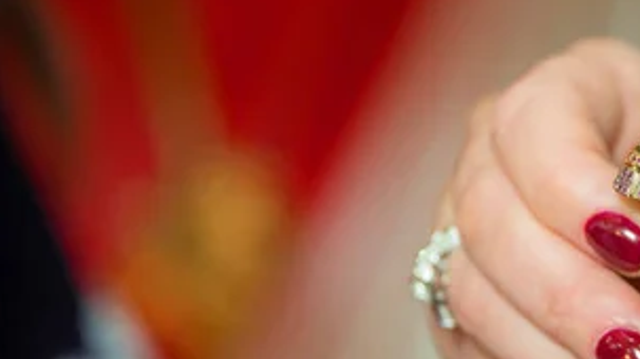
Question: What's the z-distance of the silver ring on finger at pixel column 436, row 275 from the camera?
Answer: 0.449 metres

